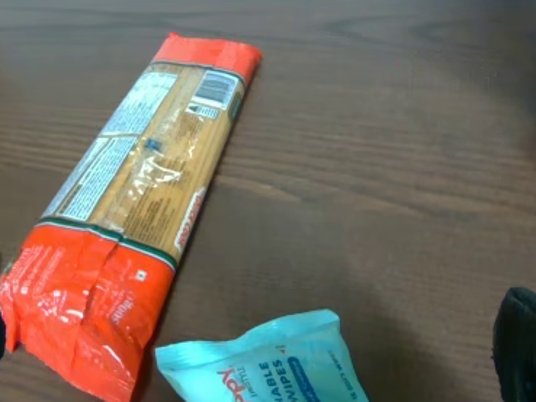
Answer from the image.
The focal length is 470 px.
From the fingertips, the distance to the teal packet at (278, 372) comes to 4.0in.
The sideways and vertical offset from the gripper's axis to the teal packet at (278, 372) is 0.8in to the right and 3.3in down.
